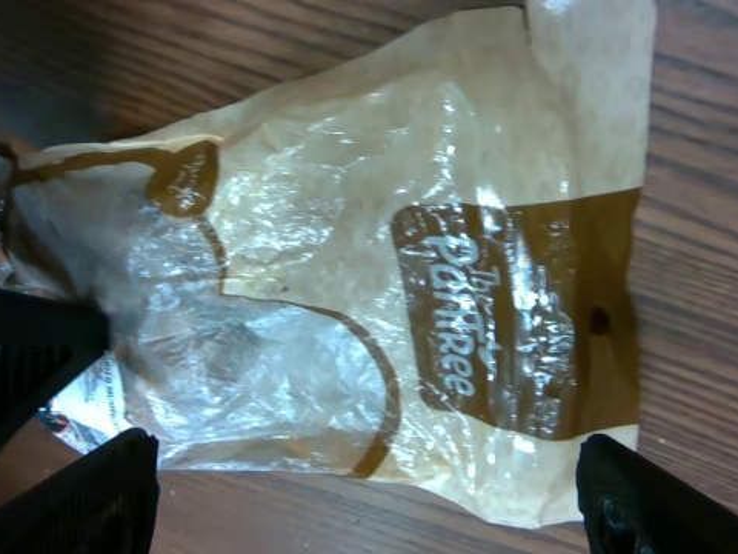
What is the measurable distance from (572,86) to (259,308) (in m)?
0.103

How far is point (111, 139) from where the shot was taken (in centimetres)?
16.6

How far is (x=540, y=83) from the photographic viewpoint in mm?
117

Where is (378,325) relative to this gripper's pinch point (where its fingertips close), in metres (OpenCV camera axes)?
(0.001, -0.020, 0.054)

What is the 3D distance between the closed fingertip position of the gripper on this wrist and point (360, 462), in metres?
0.080

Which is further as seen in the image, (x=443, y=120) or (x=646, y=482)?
(x=443, y=120)

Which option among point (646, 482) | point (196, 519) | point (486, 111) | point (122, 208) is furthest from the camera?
point (196, 519)

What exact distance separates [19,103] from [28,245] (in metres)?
0.055

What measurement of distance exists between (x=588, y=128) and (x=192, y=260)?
10.9 centimetres

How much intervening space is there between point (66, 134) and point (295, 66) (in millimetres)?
90

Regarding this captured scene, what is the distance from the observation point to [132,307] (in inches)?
5.96

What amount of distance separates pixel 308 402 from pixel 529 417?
70mm

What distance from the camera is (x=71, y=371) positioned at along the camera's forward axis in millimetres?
153

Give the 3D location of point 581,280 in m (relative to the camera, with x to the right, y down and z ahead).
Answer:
(0.054, 0.001, 0.124)

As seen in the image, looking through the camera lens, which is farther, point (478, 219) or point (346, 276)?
point (346, 276)

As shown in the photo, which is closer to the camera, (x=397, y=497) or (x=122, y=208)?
(x=122, y=208)

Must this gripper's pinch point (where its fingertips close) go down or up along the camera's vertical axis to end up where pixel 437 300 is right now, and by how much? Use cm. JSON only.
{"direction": "up", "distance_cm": 2.8}

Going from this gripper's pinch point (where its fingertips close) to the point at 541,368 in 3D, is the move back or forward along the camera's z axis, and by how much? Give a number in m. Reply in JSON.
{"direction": "forward", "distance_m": 0.039}

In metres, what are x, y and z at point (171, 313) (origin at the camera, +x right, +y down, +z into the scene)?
(-0.059, 0.011, 0.150)

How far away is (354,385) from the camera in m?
0.161

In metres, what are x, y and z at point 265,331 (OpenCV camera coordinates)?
(-0.032, 0.017, 0.155)

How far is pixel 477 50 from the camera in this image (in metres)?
0.116

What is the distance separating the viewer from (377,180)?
12.4cm

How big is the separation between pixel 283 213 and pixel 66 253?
7.1 cm

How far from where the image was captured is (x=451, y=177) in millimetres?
119

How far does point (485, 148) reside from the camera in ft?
0.379

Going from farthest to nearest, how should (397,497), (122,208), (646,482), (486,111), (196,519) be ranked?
(196,519) → (397,497) → (122,208) → (486,111) → (646,482)
